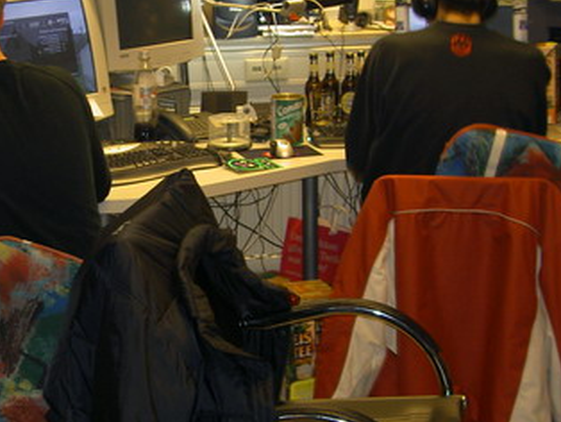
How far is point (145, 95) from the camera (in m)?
3.977
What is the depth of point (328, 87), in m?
3.985
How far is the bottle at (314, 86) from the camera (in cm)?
412.5
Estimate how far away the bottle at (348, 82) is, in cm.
401.5
